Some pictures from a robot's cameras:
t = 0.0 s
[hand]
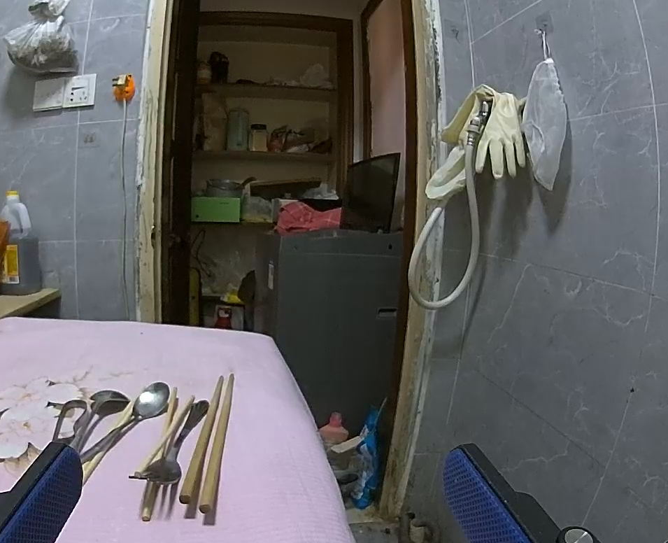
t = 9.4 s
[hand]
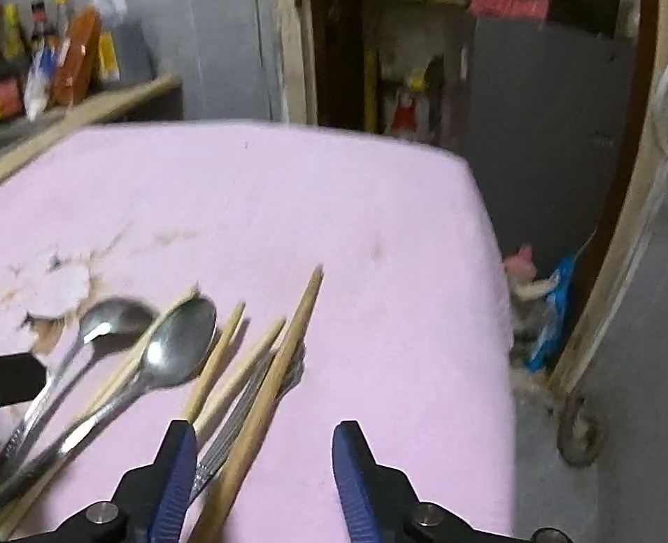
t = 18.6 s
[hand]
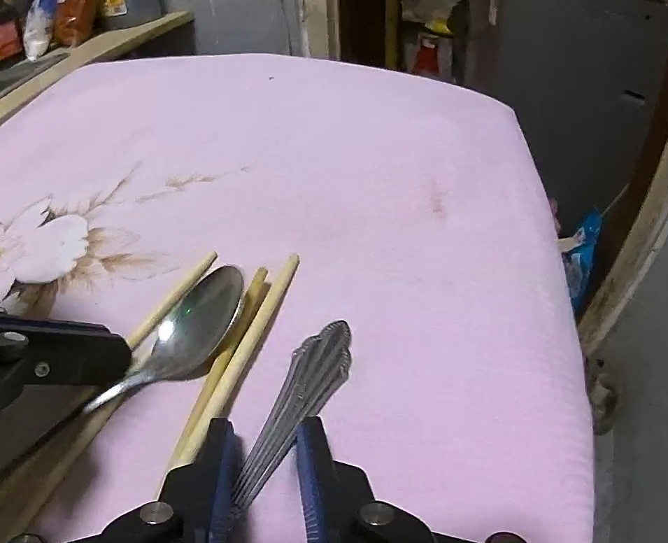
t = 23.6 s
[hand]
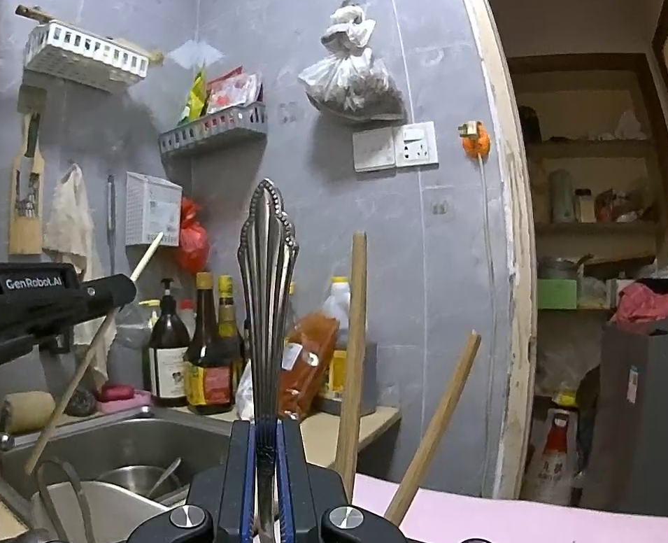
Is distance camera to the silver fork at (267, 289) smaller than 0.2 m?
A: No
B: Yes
B: Yes
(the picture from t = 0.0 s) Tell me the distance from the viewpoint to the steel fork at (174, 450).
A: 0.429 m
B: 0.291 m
B: 0.291 m
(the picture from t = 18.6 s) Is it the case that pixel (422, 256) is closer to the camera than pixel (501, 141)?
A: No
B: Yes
B: Yes
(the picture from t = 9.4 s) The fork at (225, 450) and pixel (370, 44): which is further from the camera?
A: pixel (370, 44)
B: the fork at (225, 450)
A: pixel (370, 44)
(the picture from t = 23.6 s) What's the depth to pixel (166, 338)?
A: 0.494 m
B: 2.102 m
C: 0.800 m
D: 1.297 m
C: 0.800 m
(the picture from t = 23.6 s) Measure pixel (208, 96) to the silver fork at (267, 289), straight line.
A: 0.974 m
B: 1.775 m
A: 0.974 m
